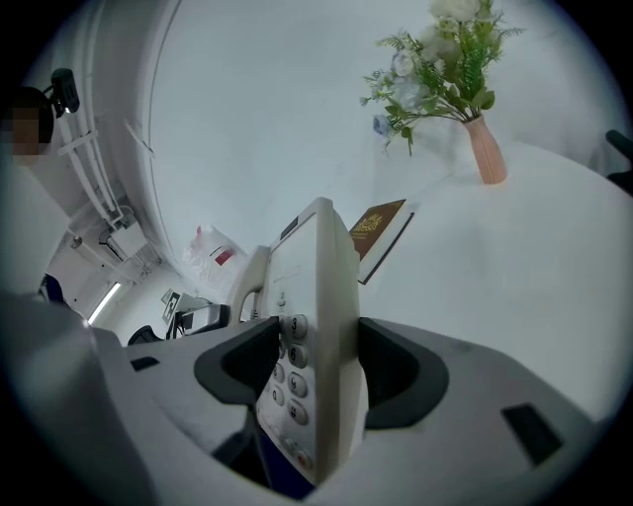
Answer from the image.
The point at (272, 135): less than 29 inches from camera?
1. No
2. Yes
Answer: 2
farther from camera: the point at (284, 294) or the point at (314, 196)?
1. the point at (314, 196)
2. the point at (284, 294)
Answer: 1
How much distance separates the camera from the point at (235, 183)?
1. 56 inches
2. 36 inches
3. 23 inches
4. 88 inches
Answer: 3
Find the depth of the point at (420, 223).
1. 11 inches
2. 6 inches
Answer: 1
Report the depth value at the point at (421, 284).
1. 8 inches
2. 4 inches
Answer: 1
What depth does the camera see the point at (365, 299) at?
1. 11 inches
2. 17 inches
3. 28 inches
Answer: 1
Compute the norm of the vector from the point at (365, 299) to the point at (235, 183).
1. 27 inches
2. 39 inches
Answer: 1
